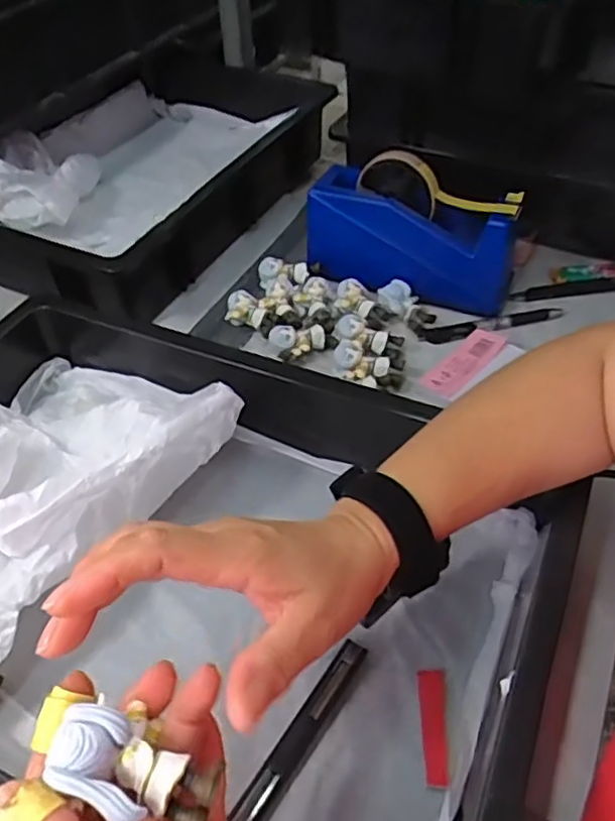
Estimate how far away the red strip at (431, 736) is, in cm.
38.3
